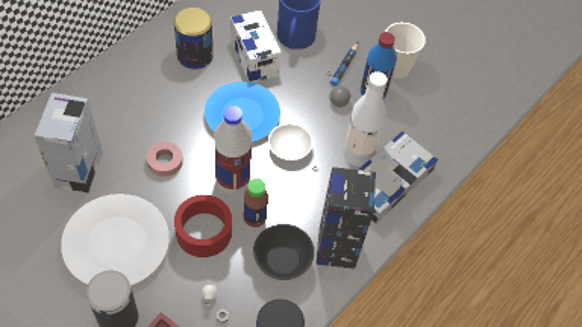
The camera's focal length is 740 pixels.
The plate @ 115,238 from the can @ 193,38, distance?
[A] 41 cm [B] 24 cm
A
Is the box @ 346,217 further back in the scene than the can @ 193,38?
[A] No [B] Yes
A
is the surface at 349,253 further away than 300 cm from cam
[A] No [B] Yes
A
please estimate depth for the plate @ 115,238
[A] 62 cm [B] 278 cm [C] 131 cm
C
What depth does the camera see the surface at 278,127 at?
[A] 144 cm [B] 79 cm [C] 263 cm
A
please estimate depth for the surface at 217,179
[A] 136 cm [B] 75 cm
A
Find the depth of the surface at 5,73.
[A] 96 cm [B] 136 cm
B
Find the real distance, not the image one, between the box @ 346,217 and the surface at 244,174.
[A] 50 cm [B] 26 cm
B
